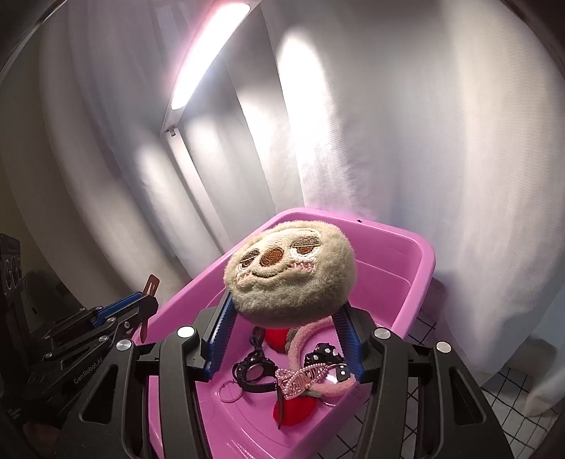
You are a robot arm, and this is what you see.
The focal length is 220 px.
> What's the 3D distance the spot at (138, 304) to the spot at (458, 180)? Reply in plain English.
The distance separating the spot at (138, 304) and the spot at (458, 180) is roughly 33.4cm.
> What depth does the camera see the spot at (231, 346) at? Reply in plain English.
The camera sees the spot at (231, 346) at a depth of 33.9cm.
> Give me the range from the camera to the spot at (375, 251). Reply in plain English.
The spot at (375, 251) sits 27.4cm from the camera.
